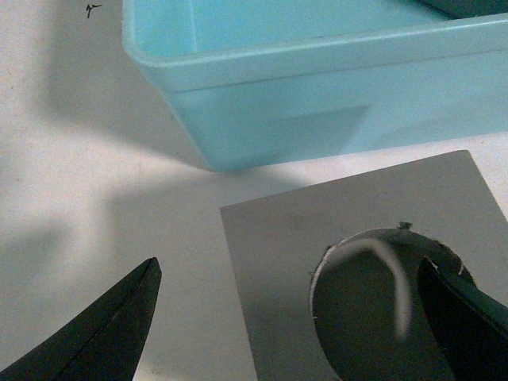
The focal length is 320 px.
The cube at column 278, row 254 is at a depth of 9.8 cm.
